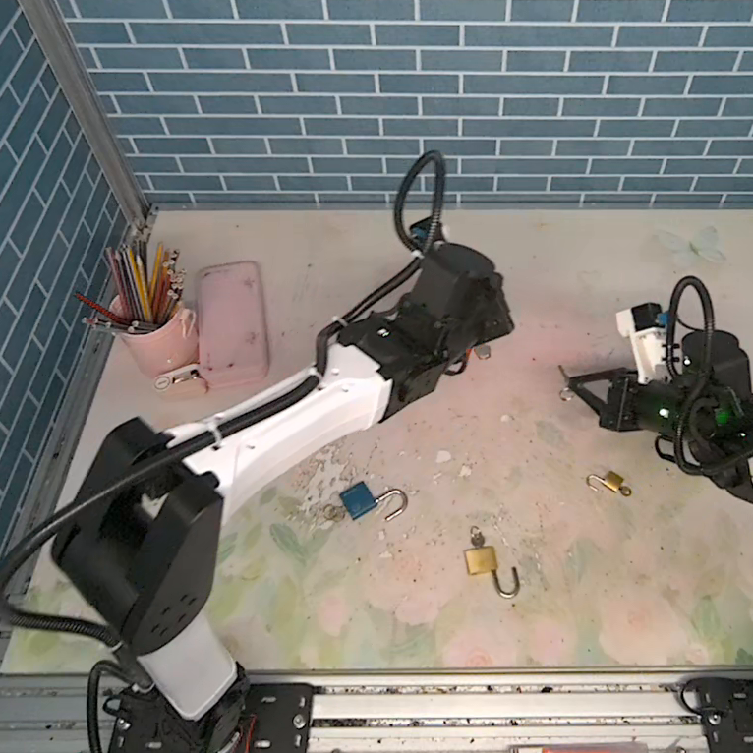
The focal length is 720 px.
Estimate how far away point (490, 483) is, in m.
0.93
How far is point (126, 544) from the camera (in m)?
0.47
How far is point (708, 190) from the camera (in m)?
1.25
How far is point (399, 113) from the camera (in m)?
1.12
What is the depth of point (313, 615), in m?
0.82
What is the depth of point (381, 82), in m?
1.08
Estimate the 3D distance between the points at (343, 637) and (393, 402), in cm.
36.0
